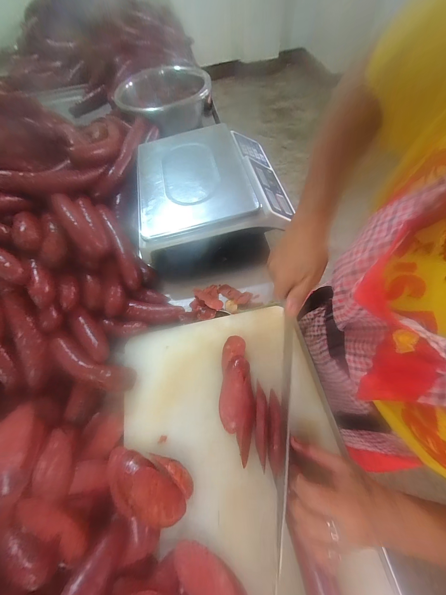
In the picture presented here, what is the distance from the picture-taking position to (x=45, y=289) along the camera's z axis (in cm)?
33.1

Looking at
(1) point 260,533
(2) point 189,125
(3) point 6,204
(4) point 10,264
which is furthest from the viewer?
(2) point 189,125

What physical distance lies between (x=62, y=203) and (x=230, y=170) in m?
0.320

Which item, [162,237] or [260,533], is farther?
[162,237]

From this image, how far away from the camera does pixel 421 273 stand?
6.61 inches

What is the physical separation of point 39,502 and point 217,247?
473 mm

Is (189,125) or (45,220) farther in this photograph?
(189,125)

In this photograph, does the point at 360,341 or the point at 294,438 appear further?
the point at 294,438

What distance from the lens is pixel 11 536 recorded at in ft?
0.770

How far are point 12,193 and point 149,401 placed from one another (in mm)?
433

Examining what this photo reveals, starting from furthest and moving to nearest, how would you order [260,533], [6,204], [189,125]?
[189,125], [6,204], [260,533]

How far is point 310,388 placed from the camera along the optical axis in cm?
33.5

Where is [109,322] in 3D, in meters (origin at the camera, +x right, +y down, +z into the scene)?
(-0.210, 0.046, 0.399)

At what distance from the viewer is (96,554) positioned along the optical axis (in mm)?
238

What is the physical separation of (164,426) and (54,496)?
0.448 feet

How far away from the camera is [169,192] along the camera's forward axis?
44.1 cm

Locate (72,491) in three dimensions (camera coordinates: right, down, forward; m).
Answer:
(-0.183, 0.236, 0.264)

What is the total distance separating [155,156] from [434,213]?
1.806ft

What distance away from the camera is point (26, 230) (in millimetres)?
348

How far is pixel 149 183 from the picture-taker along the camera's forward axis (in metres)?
0.464

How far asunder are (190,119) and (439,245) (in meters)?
0.782

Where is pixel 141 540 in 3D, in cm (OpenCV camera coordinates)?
(-9.8, 29.1, 25.9)

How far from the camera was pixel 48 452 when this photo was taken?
0.925ft
